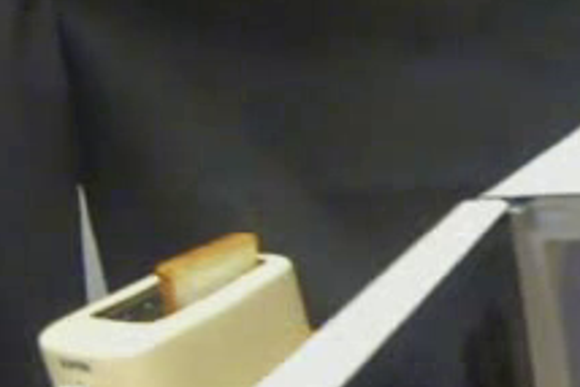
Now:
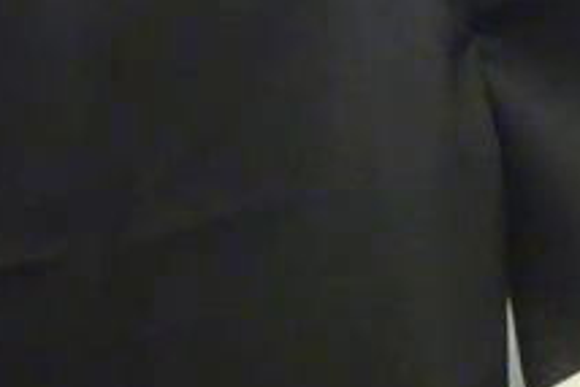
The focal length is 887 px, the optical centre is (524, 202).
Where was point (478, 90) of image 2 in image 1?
[49, 26]
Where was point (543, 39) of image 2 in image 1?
out of view
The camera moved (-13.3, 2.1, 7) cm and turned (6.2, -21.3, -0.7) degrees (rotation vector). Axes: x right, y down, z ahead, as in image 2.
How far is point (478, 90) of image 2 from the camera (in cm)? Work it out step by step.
In image 1: (49, 26)
Lens distortion: too large to triangulate
Estimated depth ≈ 102.6 cm
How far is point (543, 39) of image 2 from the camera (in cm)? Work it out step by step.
In image 1: out of view, so can't triangulate
Estimated depth ≈ 101.3 cm
